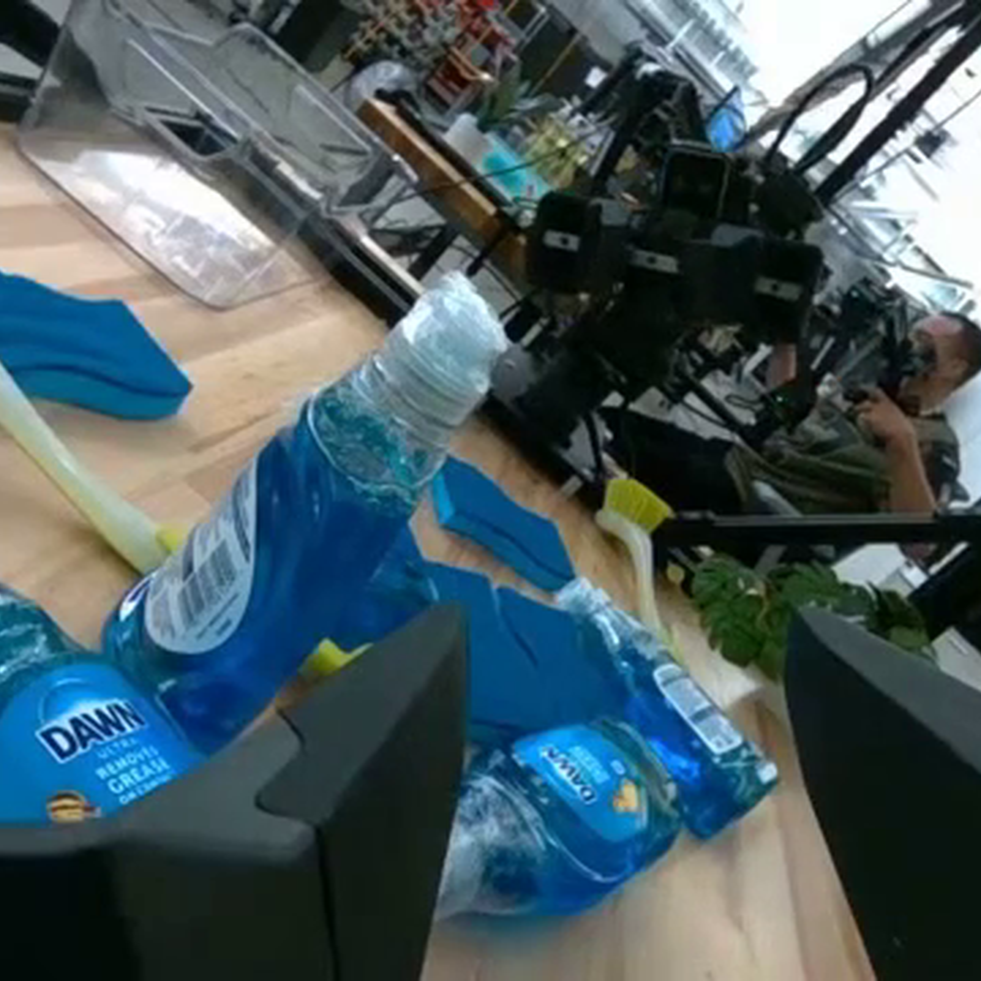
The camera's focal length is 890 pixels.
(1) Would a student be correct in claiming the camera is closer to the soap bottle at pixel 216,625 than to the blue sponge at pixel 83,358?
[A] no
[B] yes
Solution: B
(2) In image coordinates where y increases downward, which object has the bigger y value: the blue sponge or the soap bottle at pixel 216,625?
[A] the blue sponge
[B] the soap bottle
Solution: B
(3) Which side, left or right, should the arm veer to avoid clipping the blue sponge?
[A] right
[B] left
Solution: A
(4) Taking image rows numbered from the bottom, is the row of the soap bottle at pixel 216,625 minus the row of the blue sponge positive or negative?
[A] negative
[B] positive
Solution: A
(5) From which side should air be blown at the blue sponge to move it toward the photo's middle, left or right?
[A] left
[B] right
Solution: A
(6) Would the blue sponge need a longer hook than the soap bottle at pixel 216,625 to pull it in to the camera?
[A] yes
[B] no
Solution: A
